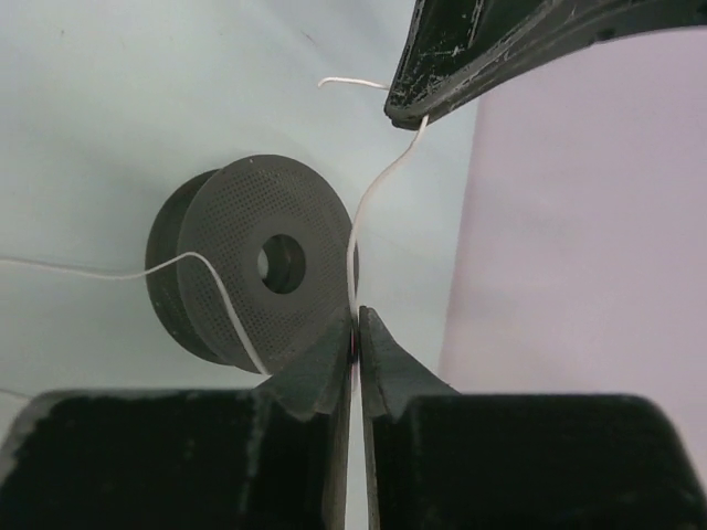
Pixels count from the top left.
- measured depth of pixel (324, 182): 17.3 inches.
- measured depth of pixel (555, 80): 28.7 inches.
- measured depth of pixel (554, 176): 26.7 inches.
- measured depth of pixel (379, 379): 3.4 inches.
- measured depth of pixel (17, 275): 12.1 inches.
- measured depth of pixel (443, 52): 6.3 inches.
